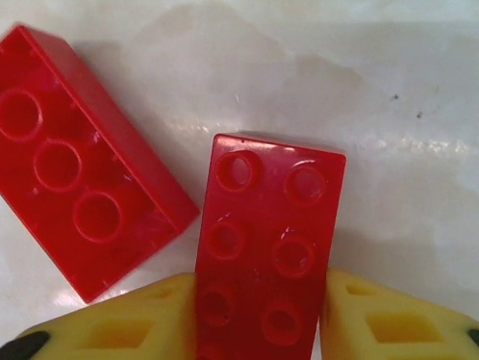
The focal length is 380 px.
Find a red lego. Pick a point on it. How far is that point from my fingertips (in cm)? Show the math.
Where the fingertips would meet: pixel (257, 291), depth ≈ 9.3 cm
Red lego: pixel (31, 115), depth ≈ 9.4 cm
Ahead = object depth - fingertip depth = 9.4 - 9.3 = 0.1 cm
Right of the fingertips ≈ -5.6 cm
Down from the fingertips ≈ -4.4 cm
Straight-line distance = sqrt(ahead^2 + right^2 + down^2) = sqrt(0.1^2 + (-5.6)^2 + (-4.4)^2) = 7.1 cm
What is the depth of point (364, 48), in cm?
10.4
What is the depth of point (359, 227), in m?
0.108
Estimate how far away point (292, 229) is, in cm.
8.7
